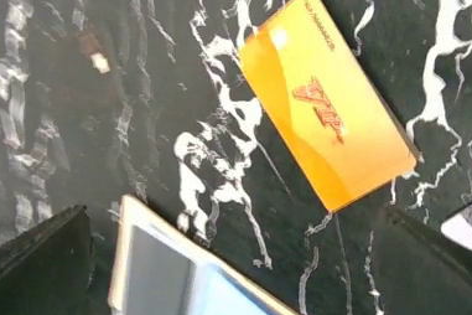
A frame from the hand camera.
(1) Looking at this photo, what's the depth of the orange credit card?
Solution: 24.6 cm
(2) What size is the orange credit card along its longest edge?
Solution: 9.2 cm
